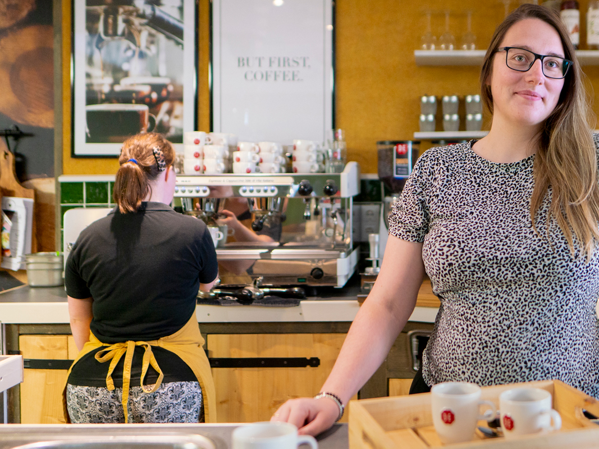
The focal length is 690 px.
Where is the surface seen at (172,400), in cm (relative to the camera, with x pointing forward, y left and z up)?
(204, 36, -51)

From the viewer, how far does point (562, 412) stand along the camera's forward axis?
95 centimetres

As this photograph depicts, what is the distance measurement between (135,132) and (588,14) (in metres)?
2.20

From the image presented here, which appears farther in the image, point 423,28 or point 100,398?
point 423,28

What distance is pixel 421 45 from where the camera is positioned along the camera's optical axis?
3244 mm

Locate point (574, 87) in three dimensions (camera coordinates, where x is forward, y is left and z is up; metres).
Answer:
(1.31, -0.54, 0.27)

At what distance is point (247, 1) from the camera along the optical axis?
3365mm

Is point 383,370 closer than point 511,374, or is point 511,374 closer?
point 511,374

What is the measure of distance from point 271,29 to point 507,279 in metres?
2.42

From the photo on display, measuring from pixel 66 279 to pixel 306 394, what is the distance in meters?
0.97

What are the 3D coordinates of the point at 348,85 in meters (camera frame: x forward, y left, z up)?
(3.35, -0.24, 0.68)

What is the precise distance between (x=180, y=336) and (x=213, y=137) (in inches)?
44.7

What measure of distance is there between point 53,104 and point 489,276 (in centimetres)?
305

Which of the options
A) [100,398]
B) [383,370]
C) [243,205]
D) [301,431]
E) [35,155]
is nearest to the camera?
[301,431]

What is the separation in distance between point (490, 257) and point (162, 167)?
1199mm

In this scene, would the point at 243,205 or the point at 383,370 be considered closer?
the point at 383,370

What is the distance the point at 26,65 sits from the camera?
3738 millimetres

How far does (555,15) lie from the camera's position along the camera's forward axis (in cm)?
131

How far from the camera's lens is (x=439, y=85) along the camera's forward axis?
3.31 m

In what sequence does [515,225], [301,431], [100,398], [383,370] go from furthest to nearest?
[383,370], [100,398], [515,225], [301,431]

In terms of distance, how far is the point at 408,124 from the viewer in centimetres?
334

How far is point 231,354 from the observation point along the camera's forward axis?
2.62m

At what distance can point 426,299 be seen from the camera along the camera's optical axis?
8.20 feet
